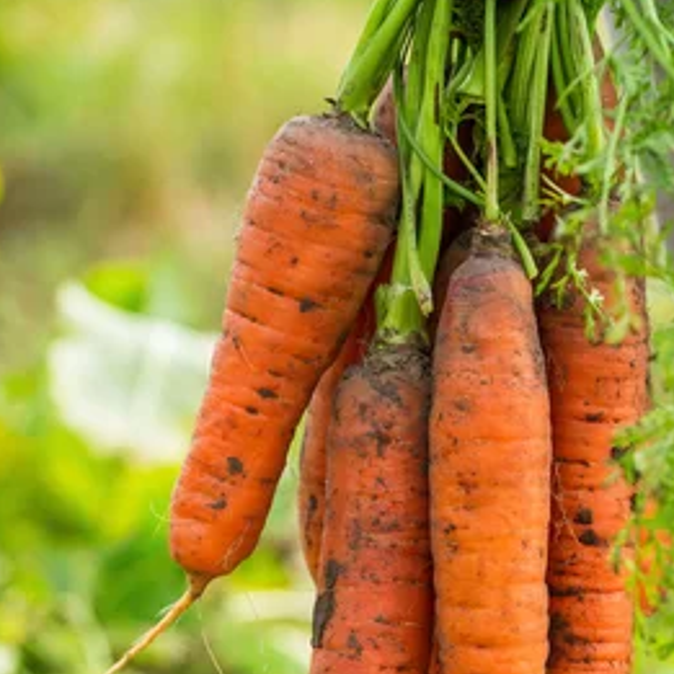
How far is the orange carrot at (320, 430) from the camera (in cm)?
102.2
